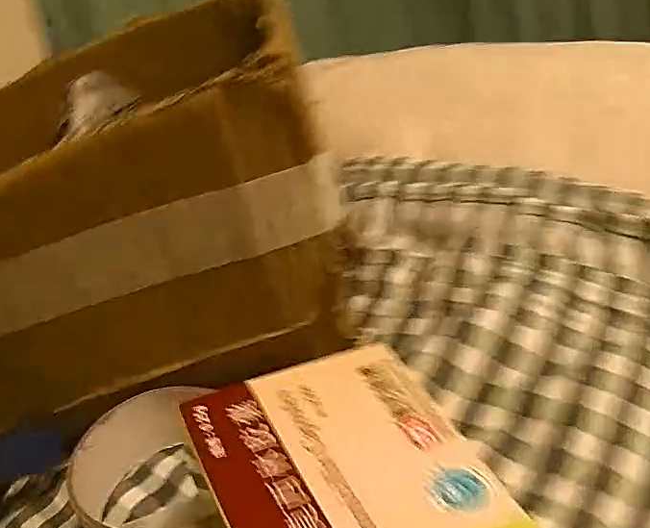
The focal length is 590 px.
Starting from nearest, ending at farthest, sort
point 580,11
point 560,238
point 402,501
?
1. point 402,501
2. point 560,238
3. point 580,11

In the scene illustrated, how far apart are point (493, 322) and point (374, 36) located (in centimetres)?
201.8

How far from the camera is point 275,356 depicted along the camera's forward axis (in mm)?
255

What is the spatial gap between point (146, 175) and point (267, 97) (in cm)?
4.8

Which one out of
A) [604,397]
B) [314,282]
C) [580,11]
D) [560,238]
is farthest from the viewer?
[580,11]

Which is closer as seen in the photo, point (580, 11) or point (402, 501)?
point (402, 501)

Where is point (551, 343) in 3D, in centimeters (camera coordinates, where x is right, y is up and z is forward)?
(9.3, -3.1, 23.0)

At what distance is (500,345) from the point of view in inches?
9.15

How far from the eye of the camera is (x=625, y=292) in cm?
24.0

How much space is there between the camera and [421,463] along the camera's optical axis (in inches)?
6.05

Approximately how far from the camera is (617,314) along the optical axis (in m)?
0.234

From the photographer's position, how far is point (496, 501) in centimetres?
14.2

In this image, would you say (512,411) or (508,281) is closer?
(512,411)

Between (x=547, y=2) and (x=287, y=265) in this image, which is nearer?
(x=287, y=265)

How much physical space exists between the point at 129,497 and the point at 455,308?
16.3 centimetres

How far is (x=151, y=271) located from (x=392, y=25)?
213.9 cm

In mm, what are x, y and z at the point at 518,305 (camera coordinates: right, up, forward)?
(83, -16, 246)

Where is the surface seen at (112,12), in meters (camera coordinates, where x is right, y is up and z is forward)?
(-0.515, 0.627, 1.279)

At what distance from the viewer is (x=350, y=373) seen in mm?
183

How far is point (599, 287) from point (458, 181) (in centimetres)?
11.3

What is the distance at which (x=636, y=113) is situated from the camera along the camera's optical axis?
34.3 centimetres

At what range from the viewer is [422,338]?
0.252m

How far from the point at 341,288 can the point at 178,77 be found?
9.41 inches
